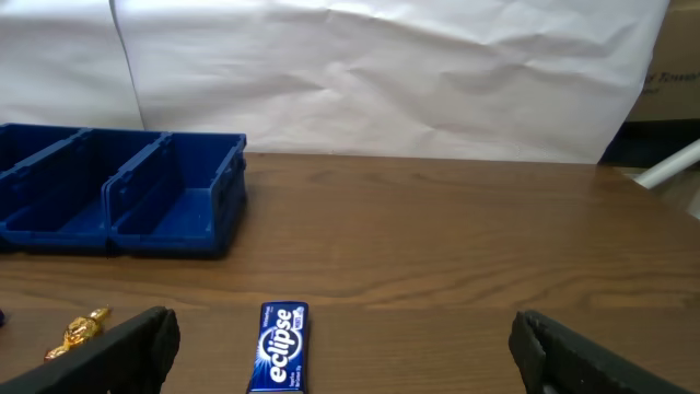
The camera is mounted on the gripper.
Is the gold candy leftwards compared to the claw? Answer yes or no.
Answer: yes
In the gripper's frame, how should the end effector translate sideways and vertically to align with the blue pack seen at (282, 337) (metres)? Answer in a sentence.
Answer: The alignment correction needed for the blue pack seen at (282, 337) in the tool frame is 0.051 meters left and 0.143 meters down.
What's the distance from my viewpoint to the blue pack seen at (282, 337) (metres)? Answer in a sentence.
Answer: The distance between the camera and the blue pack seen at (282, 337) comes out to 0.268 meters.
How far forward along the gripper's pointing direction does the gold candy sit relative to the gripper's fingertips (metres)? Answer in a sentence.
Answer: Looking down the gripper's axis, the fingertips are behind the gold candy by 0.118 meters.
